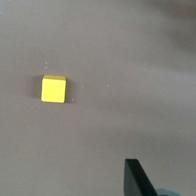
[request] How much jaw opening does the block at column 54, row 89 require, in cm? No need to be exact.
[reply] 5 centimetres.
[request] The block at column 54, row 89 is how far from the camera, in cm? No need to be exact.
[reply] 56 centimetres.
